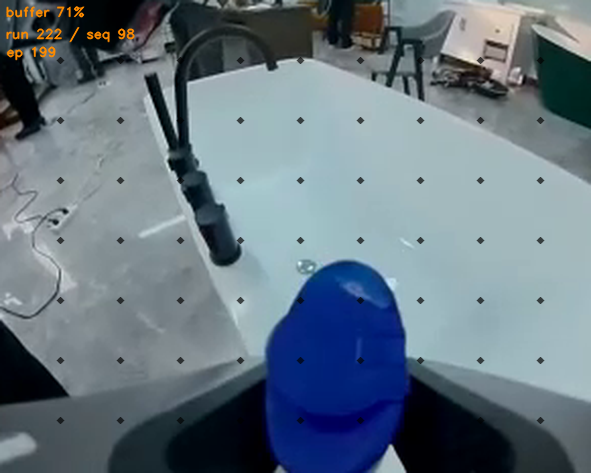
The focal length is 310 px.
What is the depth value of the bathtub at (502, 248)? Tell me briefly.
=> Roughly 0.72 m from the viewpoint.
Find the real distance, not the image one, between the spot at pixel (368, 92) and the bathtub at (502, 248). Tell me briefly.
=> Around 0.71 m.
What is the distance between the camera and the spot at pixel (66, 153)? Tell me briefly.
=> The depth is 2.26 m.
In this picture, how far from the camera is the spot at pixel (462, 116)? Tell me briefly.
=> 2.06 m from the camera.
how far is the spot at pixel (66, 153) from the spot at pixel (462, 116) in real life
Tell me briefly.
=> ~3.24 m
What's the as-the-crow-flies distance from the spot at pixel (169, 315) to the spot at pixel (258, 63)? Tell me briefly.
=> Roughly 1.69 m.
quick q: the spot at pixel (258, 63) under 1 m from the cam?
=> no
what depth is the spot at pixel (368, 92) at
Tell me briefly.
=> Looks like 1.02 m.
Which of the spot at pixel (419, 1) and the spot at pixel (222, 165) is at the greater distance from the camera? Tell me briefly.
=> Farther: the spot at pixel (419, 1)
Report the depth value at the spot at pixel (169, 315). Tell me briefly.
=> Roughly 1.12 m from the viewpoint.
